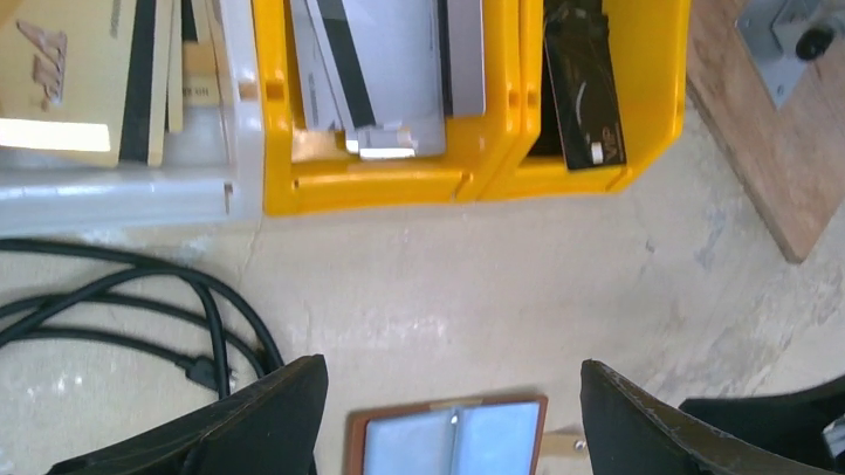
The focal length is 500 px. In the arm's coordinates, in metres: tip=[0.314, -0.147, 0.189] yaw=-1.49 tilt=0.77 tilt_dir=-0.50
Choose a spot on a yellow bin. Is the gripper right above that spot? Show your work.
Yellow bin: at (334, 181)
Where the gripper would land: (320, 268)
Gap right in the image ≈ -0.002 m
Gap up in the image ≈ 0.051 m
Image right, in the arm's axes = (cos(yaw), sin(yaw)) = (cos(-1.49), sin(-1.49)) = (0.081, -0.997)
Image up, in the arm's axes = (-sin(yaw), cos(yaw)) = (0.997, 0.081)
Move = gap right × image right + gap up × image up = -0.002 × (0.081, -0.997) + 0.051 × (0.997, 0.081) = (0.051, 0.006) m
New position = tip + move = (0.314, -0.147) + (0.051, 0.006) = (0.365, -0.141) m
Distance to move = √(0.051² + 0.006²) = 0.051 m
Lined up (within 0.02 m)? 0.051 ≥ 0.02, so no
